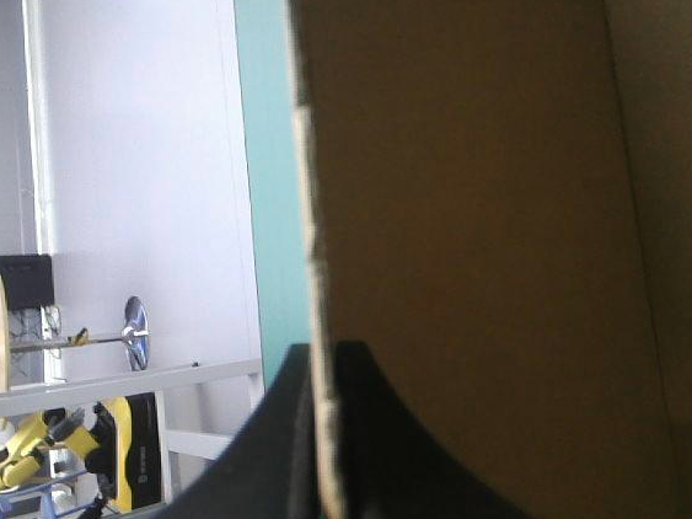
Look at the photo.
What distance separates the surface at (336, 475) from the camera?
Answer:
Maybe 0.08 m.
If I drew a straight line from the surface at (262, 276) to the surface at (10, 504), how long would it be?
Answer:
Around 3.38 m, point to point.
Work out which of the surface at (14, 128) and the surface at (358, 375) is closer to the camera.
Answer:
I'd say the surface at (358, 375).
